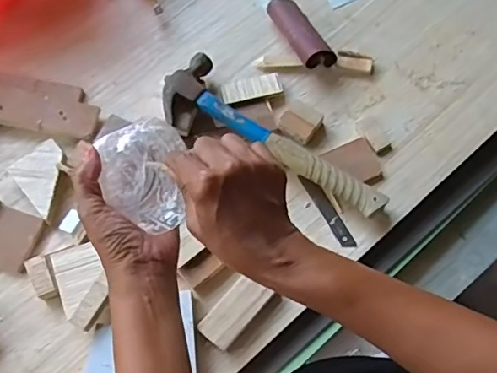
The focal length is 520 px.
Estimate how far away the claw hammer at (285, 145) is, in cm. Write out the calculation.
Edge pixels: (164, 79), (370, 216)
Real size across the line of sight ≈ 28.1 cm
Apparent size = √((370 - 164)² + (216 - 79)²) = 247 px
Depth = focal length × real size / apparent size = 520 × 28.1 / 247 = 59.2 cm
